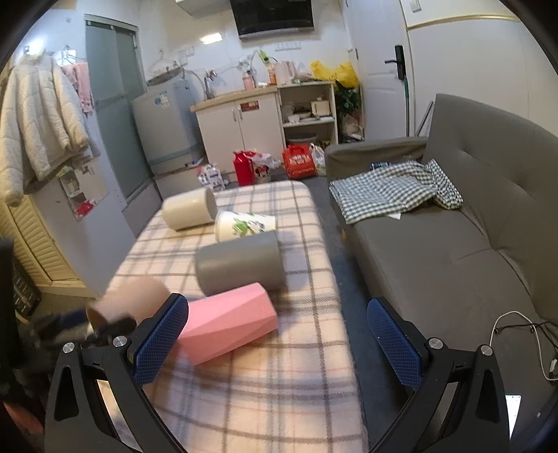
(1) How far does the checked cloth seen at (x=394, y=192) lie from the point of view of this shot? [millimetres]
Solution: 702mm
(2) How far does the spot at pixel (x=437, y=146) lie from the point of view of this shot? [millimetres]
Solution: 712mm
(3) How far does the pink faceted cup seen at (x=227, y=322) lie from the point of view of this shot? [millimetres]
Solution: 177mm
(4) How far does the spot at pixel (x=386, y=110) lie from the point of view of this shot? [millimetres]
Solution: 1282mm
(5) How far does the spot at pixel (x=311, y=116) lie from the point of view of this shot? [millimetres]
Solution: 1748mm
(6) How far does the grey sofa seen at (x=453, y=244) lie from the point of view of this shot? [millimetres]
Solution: 502mm
